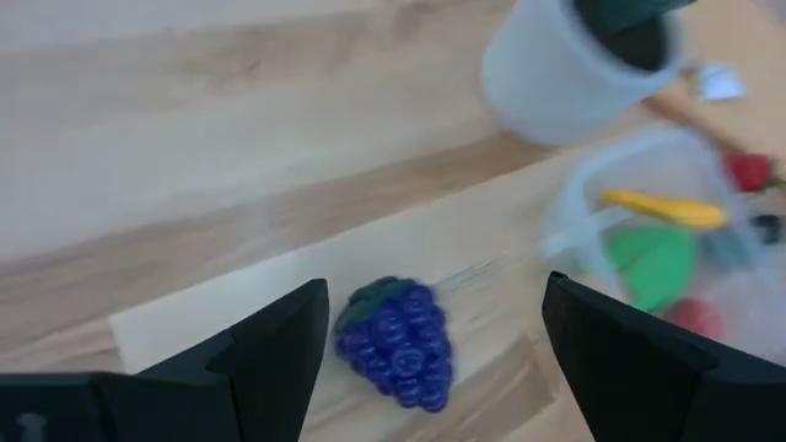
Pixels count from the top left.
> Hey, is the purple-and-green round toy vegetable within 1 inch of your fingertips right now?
Nope
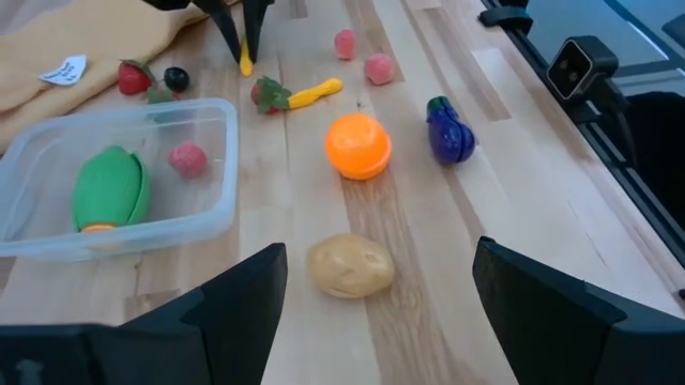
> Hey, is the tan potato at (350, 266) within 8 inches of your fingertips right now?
Yep
